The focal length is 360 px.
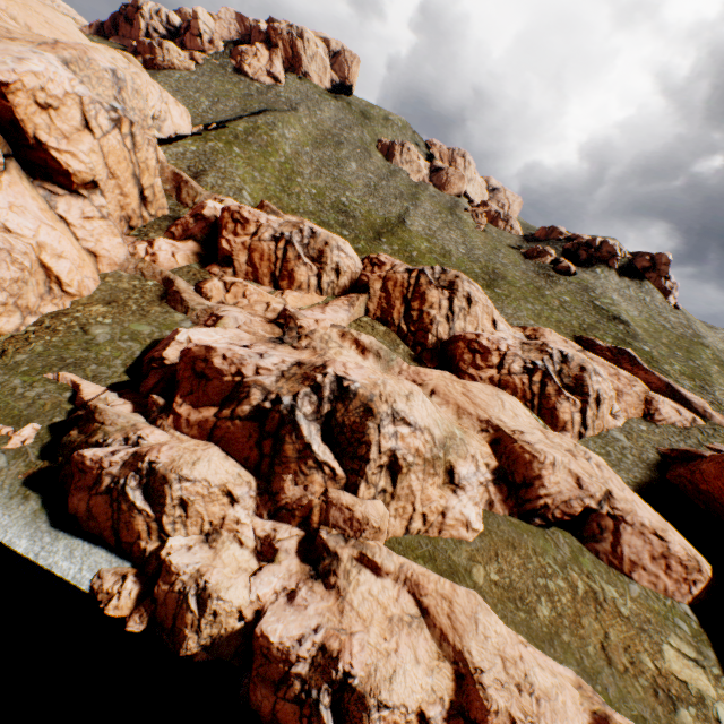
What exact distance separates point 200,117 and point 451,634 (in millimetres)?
94375

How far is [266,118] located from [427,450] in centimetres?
7808

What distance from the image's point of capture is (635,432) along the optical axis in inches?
1480

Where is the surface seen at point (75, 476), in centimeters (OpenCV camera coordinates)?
(-1417, 567, 1789)

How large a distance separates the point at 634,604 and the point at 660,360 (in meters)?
44.2

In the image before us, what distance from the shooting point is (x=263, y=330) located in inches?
1286

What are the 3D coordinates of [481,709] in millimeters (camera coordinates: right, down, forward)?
(4616, 13453, 14000)

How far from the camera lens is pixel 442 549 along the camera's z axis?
69.3 ft

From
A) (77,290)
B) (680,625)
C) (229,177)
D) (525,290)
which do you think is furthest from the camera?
(525,290)

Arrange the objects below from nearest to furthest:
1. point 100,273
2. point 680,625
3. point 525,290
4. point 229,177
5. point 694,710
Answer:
point 694,710
point 680,625
point 100,273
point 229,177
point 525,290

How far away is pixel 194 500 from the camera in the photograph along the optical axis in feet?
56.9

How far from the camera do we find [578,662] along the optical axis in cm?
1816

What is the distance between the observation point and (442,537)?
71.2ft

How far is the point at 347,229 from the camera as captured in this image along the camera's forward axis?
202ft

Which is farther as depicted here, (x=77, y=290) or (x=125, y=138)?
(x=125, y=138)

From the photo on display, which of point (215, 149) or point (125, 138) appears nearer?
point (125, 138)

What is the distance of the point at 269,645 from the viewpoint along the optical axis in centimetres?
1407

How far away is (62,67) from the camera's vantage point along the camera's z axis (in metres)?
32.2

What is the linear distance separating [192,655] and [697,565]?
29.8 m

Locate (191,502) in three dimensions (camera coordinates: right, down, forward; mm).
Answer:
(-8135, 6730, 17297)

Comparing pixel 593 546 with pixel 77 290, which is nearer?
pixel 593 546

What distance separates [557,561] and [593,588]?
229cm

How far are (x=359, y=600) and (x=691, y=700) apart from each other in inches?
702
